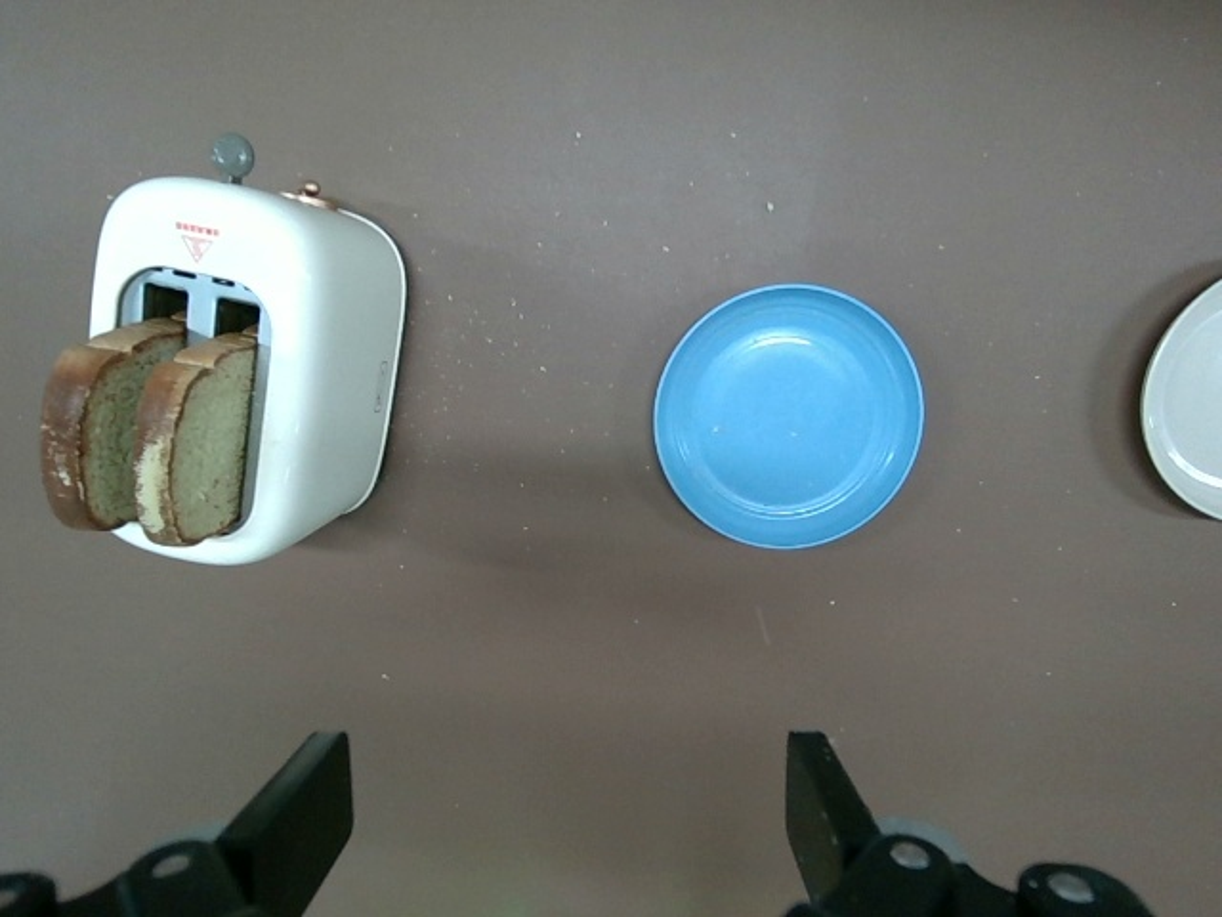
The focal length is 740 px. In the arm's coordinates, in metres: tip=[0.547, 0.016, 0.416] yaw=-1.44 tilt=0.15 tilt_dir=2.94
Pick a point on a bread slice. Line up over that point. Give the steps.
Bread slice: pixel (201, 436)
Spot straight below the gripper: (631, 420)
Offset right in the picture ~ -0.215 m
Offset up in the picture ~ 0.031 m (measured in the arm's xy plane; from this camera angle, the point appears below the landing spot)
Picture right, in the arm's axes = (cos(yaw), sin(yaw)) = (cos(-1.44), sin(-1.44)) = (0.130, -0.991)
Picture up, in the arm's axes = (-sin(yaw), cos(yaw)) = (0.991, 0.130)
Move = offset right * picture right + offset up * picture up = -0.215 * (0.130, -0.991) + 0.031 * (0.991, 0.130) = (0.003, 0.217) m
Target = tip + move = (0.547, 0.016) + (0.003, 0.217) = (0.550, 0.233) m
Distance to move = sqrt(0.003**2 + 0.217**2) = 0.217 m
Lined up before the move (within 0.02 m)? 0.217 >= 0.02, so no
